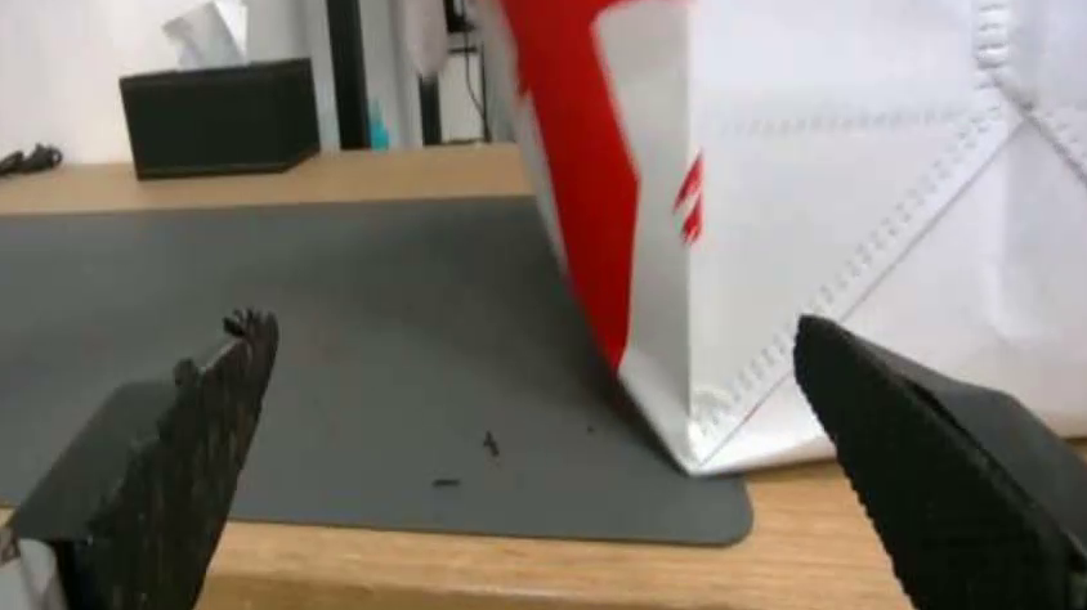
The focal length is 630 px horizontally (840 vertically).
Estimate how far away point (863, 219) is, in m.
0.218
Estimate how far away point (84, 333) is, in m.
0.423
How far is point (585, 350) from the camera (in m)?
0.352
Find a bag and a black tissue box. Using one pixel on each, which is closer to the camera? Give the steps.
Bag: pixel (808, 93), depth: about 20.9 cm
Black tissue box: pixel (237, 119), depth: about 75.3 cm
Depths: 20.9 < 75.3
Answer: bag
